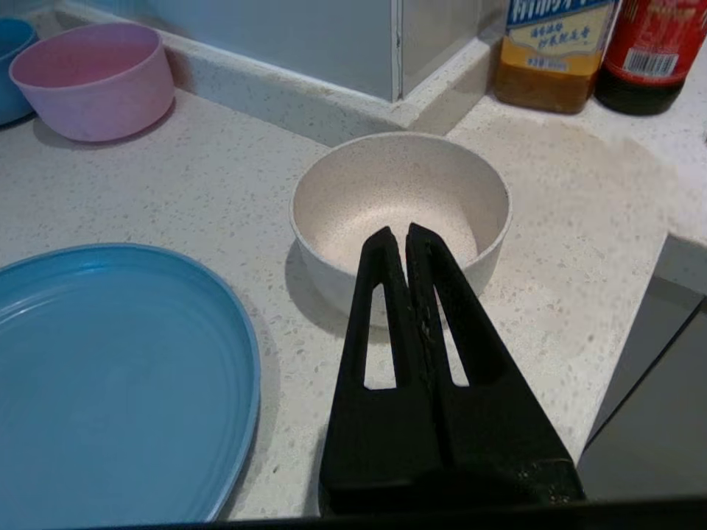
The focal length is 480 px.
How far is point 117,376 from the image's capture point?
246mm

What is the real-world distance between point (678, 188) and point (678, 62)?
95 mm

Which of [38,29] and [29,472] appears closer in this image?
[29,472]

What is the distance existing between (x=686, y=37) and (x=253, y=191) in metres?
0.32

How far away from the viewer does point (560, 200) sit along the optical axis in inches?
12.29

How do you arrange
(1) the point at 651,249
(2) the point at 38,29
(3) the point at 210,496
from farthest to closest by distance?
(2) the point at 38,29 → (1) the point at 651,249 → (3) the point at 210,496

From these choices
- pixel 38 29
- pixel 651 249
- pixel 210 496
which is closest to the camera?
pixel 210 496

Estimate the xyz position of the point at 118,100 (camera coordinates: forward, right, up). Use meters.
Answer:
(0.369, -0.179, 0.125)

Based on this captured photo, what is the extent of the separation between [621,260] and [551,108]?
0.16 meters

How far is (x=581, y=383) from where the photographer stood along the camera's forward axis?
229 millimetres

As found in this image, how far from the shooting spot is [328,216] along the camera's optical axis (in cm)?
28.5

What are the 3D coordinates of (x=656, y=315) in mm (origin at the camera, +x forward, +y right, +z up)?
(343, 227, -38)

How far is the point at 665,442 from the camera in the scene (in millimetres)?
413

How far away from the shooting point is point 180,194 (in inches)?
13.68

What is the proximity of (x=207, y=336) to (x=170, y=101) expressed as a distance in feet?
0.82

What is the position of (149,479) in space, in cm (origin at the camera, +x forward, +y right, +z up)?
(21.2, -9.0, -9.5)

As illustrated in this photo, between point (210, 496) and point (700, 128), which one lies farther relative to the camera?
point (700, 128)

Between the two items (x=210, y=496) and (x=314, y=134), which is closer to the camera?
(x=210, y=496)

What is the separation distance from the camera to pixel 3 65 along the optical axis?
1.289 ft

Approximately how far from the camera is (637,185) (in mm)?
314

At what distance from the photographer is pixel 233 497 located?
0.676 feet

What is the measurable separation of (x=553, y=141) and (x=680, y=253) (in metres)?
0.12

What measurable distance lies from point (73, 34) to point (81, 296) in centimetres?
28.0
